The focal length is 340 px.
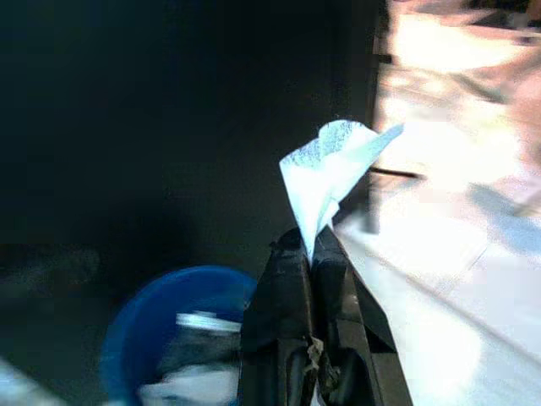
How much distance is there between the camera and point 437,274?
0.933m

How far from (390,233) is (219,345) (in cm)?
62.7

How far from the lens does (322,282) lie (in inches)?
2.86

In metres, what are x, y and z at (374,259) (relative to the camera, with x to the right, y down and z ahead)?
(0.297, 0.176, 0.988)

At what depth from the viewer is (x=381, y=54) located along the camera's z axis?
799mm

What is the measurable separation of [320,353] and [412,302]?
923 millimetres

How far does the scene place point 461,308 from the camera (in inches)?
33.80

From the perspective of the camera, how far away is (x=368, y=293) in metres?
0.073

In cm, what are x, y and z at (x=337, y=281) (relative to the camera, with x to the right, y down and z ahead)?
(1.4, 1.7, 7.1)

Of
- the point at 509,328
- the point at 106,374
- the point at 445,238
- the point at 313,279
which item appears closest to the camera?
the point at 313,279

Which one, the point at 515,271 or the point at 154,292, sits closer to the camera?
the point at 154,292

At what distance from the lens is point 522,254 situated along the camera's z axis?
958mm

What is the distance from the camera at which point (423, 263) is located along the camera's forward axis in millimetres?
964

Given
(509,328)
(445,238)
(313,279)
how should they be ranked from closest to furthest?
(313,279) → (509,328) → (445,238)

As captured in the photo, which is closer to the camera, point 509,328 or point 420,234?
point 509,328

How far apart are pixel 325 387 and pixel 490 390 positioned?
2.911 feet

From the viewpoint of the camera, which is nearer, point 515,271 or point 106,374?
point 106,374

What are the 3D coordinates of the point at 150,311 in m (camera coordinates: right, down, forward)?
(-0.213, 0.201, 0.606)

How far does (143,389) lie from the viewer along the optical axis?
0.563 m

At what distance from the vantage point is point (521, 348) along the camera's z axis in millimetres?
784

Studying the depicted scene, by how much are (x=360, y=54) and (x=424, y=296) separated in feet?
2.037

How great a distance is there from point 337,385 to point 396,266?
974 millimetres

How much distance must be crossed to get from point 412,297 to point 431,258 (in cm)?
14.8
